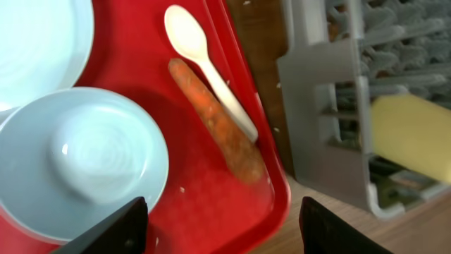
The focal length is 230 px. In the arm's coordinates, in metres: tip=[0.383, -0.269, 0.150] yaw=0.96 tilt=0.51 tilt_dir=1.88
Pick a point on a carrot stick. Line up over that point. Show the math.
Carrot stick: pixel (242, 154)
Where the gripper would land: (178, 151)
Gap right in the image ≈ 0.057 m
Gap up in the image ≈ 0.001 m
Image right, in the arm's axes = (cos(yaw), sin(yaw)) = (cos(0.96), sin(0.96)) = (0.574, 0.819)
Image up, in the arm's axes = (-sin(yaw), cos(yaw)) = (-0.819, 0.574)
Move = gap right · image right + gap up · image up = 0.057 · (0.574, 0.819) + 0.001 · (-0.819, 0.574) = (0.032, 0.047) m
New position = tip + move = (0.383, -0.269) + (0.032, 0.047) = (0.415, -0.222) m
Distance to move = √(0.032² + 0.047²) = 0.057 m
Lined up to begin with (within 0.02 m)? 0.057 ≥ 0.02, so no
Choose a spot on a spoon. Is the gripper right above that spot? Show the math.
Spoon: pixel (187, 36)
Where the gripper would land: (178, 151)
Gap right in the image ≈ 0.007 m
Gap up in the image ≈ 0.114 m
Image right, in the arm's axes = (cos(yaw), sin(yaw)) = (cos(0.96), sin(0.96)) = (0.574, 0.819)
Image up, in the arm's axes = (-sin(yaw), cos(yaw)) = (-0.819, 0.574)
Move = gap right · image right + gap up · image up = 0.007 · (0.574, 0.819) + 0.114 · (-0.819, 0.574) = (-0.089, 0.071) m
New position = tip + move = (0.383, -0.269) + (-0.089, 0.071) = (0.294, -0.198) m
Distance to move = √((-0.089)² + 0.071²) = 0.114 m
Lined up (within 0.02 m)? 0.114 ≥ 0.02, so no
